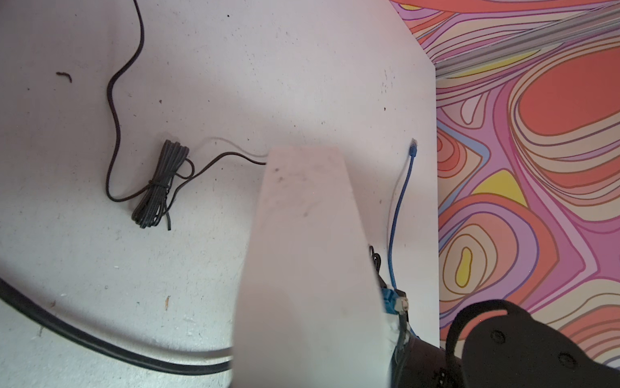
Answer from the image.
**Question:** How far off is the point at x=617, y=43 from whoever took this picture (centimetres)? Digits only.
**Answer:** 57.3

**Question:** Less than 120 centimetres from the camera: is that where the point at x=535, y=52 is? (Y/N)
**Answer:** Y

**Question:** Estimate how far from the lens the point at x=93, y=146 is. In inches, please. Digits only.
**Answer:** 6.8

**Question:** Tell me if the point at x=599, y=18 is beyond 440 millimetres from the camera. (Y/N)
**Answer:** Y

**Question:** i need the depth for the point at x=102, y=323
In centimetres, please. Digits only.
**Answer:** 17.7

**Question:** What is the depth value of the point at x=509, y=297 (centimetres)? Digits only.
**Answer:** 64.5

